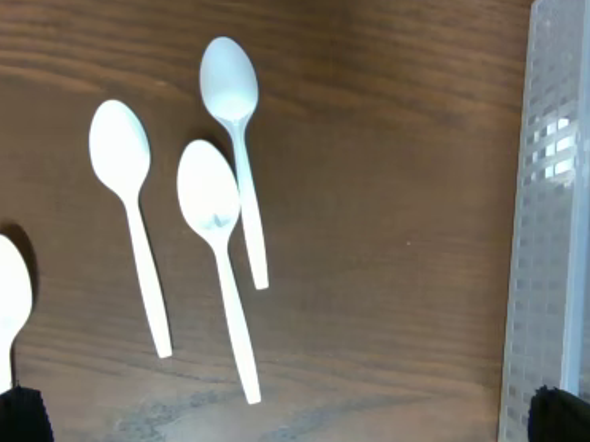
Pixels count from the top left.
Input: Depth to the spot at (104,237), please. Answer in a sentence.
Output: The camera sees the spot at (104,237) at a depth of 32.7 centimeters.
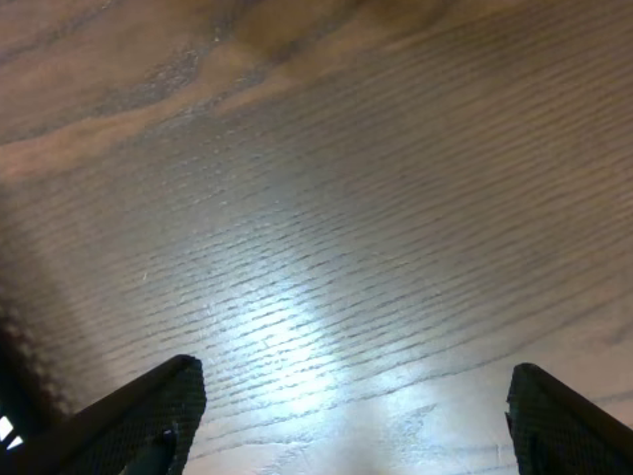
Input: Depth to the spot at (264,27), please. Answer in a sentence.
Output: The camera sees the spot at (264,27) at a depth of 17.6 centimeters.
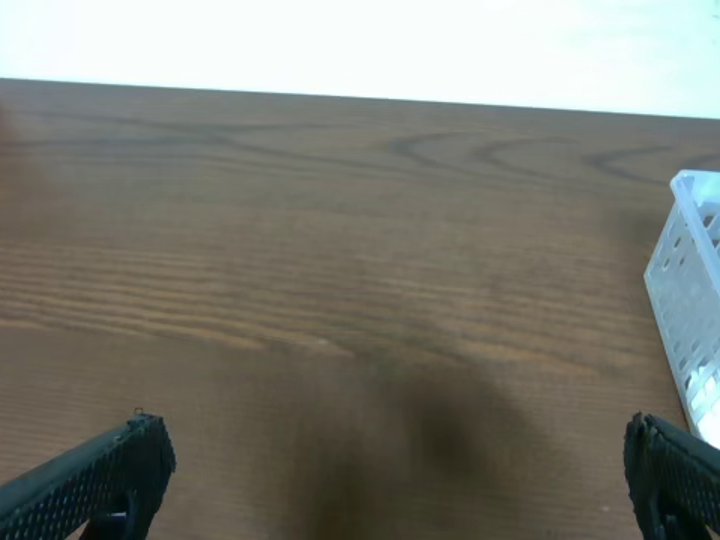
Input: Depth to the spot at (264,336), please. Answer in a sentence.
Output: The camera sees the spot at (264,336) at a depth of 34.0 centimeters.
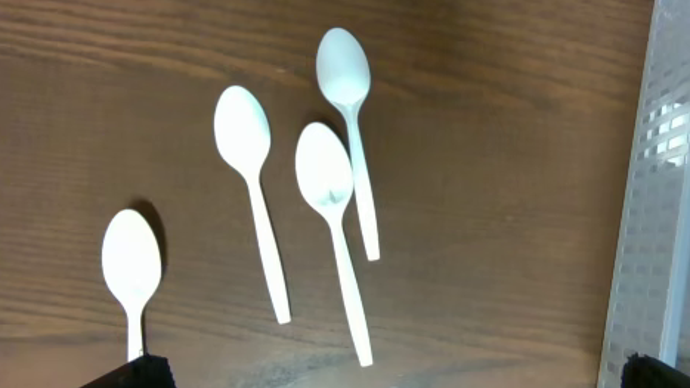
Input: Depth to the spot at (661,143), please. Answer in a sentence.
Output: The camera sees the spot at (661,143) at a depth of 29.5 centimeters.
